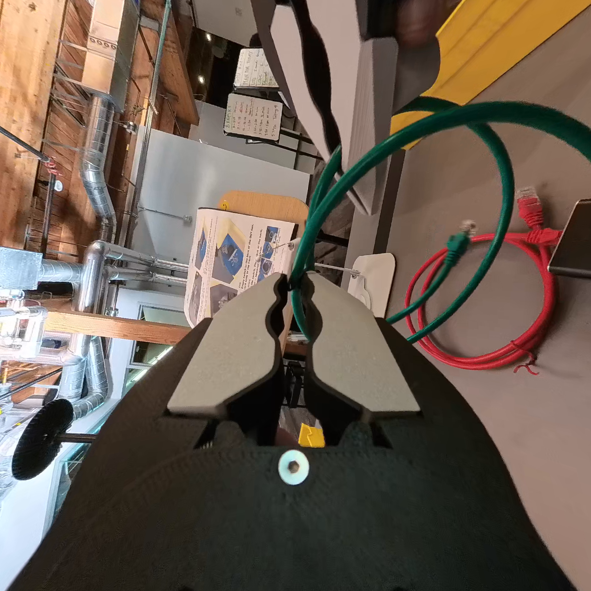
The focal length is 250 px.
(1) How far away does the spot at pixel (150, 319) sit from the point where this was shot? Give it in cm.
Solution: about 390.4cm
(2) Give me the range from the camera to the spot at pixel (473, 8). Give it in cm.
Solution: about 21.3cm
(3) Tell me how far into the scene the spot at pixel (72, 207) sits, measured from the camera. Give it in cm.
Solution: about 339.0cm
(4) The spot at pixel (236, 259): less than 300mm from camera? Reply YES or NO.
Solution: NO
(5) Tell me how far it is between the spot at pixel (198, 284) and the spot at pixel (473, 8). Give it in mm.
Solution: about 573mm
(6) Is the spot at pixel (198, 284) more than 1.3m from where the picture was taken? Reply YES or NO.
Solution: NO
